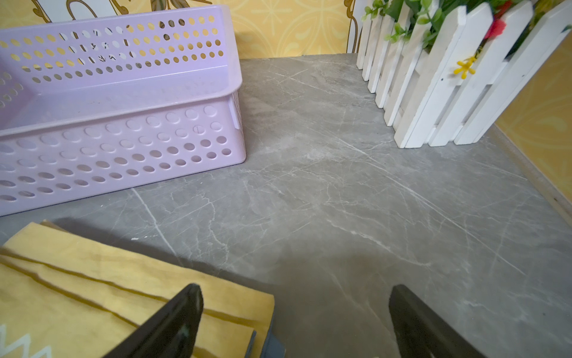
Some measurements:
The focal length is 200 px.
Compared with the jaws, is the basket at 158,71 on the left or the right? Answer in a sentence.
To reach the basket, the hand has to go left.

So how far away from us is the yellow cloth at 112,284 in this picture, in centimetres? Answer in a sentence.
Relative to the camera, the yellow cloth at 112,284 sits at a depth of 14.5 cm.

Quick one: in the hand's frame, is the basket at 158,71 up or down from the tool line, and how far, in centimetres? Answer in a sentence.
The up/down offset of the basket at 158,71 from the tool axis, in the end effector's frame, is 8.9 cm up.

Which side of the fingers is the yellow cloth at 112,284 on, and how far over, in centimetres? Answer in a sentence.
Lining my fingers up with the yellow cloth at 112,284 takes a sideways move of 13.0 cm left.

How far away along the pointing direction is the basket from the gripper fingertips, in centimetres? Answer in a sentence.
Along the tool axis, the basket sits beyond the tool tip by 31.4 cm.

